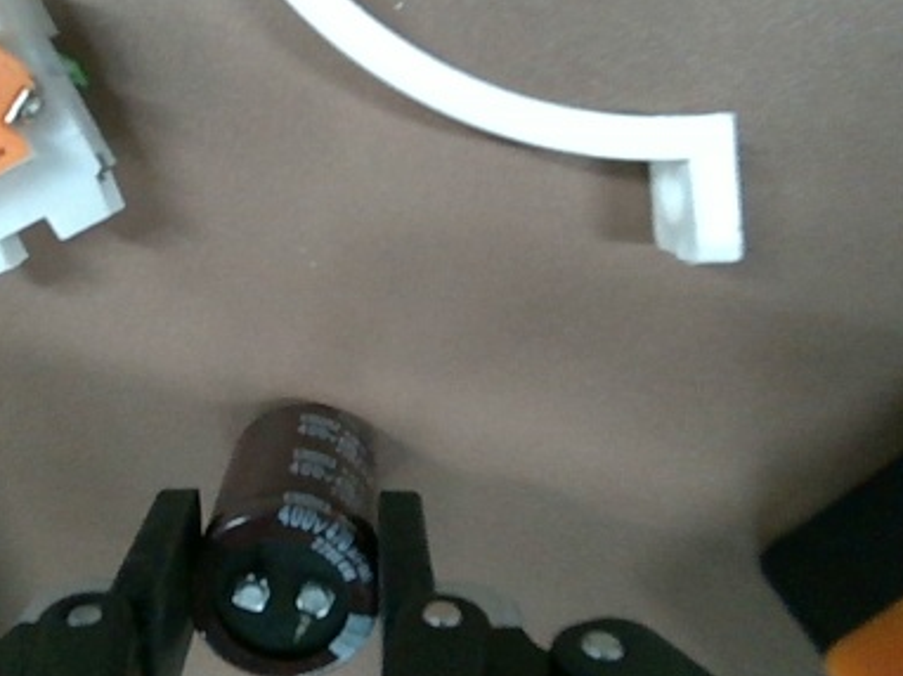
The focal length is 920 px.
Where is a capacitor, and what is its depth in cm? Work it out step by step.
Location: (296, 535)
Edge pixels: (204, 540), (377, 540)
Span in the image = 377 - 204 = 173 px
Real span ≈ 2.8 cm
Distance = focal length × real span / span in the image = 920 × 2.8 / 173 = 14.9 cm
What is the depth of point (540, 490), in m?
0.19
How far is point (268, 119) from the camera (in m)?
0.17
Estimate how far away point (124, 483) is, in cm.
19.0
